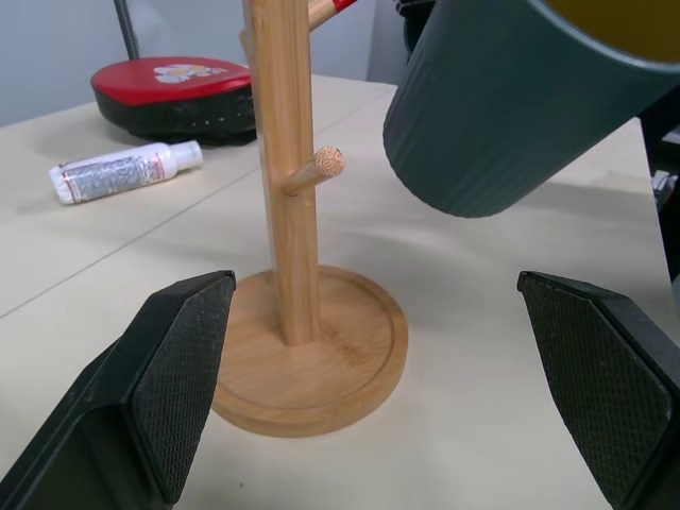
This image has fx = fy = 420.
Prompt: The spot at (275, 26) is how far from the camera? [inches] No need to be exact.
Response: 6

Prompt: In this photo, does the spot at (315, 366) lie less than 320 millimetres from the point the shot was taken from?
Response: Yes.

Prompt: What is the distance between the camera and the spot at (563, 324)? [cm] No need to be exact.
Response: 8

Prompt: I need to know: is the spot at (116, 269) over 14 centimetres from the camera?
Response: Yes.

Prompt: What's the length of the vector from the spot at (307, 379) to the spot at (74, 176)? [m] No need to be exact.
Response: 0.30

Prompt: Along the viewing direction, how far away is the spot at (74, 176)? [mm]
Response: 374

